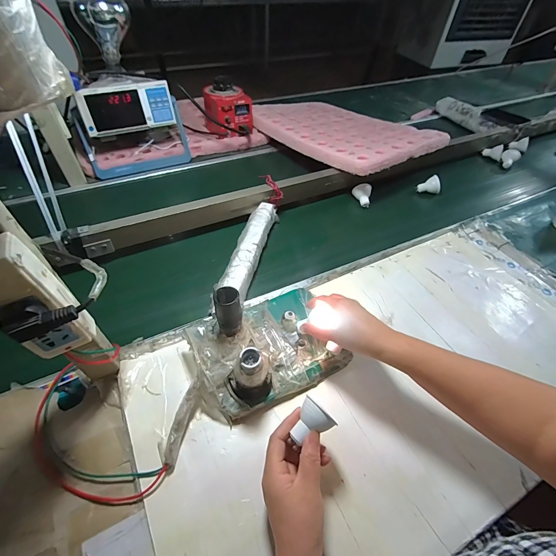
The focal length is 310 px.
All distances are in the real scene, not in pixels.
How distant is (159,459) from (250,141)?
2.891ft

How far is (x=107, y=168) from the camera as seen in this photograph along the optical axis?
813 mm

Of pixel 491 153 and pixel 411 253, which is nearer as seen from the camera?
pixel 411 253

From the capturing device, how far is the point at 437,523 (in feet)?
1.171

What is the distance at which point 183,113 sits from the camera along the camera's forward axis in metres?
1.026

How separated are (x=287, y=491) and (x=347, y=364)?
208mm

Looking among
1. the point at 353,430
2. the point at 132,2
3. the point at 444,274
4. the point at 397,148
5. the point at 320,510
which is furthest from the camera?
the point at 132,2

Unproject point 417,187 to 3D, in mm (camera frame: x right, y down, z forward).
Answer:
(383, -249, 844)

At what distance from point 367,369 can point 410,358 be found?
0.131m

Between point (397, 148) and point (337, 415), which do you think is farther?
point (397, 148)

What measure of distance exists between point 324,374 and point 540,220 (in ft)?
2.399

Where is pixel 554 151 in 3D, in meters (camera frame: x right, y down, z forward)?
(0.976, -0.445, 1.082)

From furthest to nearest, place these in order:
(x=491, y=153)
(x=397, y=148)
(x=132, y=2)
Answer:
1. (x=132, y=2)
2. (x=491, y=153)
3. (x=397, y=148)

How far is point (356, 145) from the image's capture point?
31.01 inches

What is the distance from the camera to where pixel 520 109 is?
166.3cm

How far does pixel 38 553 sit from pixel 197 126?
3.386 feet

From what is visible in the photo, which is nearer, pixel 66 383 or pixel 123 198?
pixel 66 383

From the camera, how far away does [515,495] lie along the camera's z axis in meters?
0.380

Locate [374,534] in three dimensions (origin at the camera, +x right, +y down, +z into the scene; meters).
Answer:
(0.109, 0.291, 0.348)

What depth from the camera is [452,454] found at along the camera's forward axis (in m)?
0.405

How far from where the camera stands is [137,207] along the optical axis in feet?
2.714

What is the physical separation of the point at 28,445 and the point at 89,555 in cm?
16.2

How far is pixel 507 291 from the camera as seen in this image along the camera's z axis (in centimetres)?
60.0
